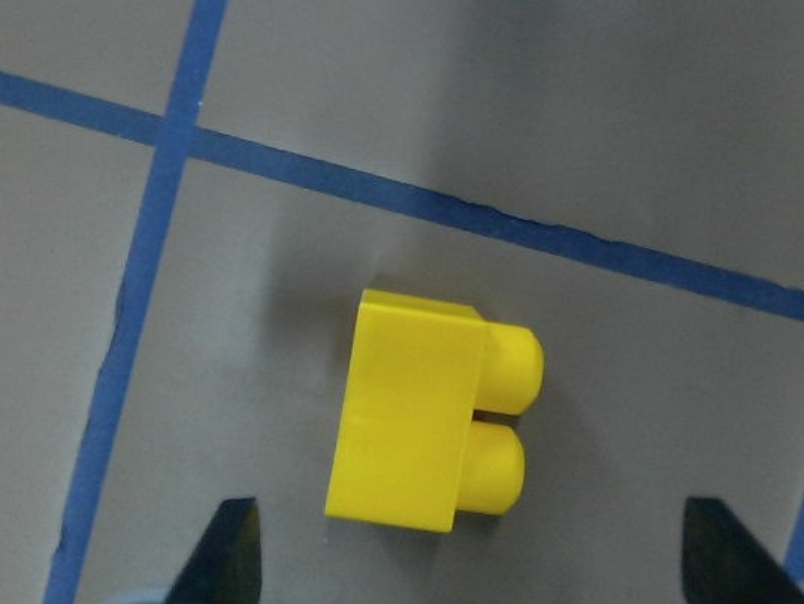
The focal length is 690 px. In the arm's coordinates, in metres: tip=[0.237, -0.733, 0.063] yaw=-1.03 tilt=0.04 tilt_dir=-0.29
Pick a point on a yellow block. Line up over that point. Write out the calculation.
Yellow block: at (413, 462)
Where the gripper would land: (466, 469)
Gap right in the picture ~ -0.015 m
Gap up in the picture ~ 0.003 m
Picture right, in the arm's axes = (cos(yaw), sin(yaw)) = (cos(-1.03), sin(-1.03)) = (0.515, -0.857)
Picture up, in the arm's axes = (-sin(yaw), cos(yaw)) = (0.857, 0.515)
Move = gap right * picture right + gap up * picture up = -0.015 * (0.515, -0.857) + 0.003 * (0.857, 0.515) = (-0.005, 0.014) m
New position = tip + move = (0.237, -0.733) + (-0.005, 0.014) = (0.232, -0.719) m
Distance to move = sqrt((-0.005)**2 + 0.014**2) = 0.015 m
Lined up before moving (within 0.02 m)? 0.015 < 0.02, so yes
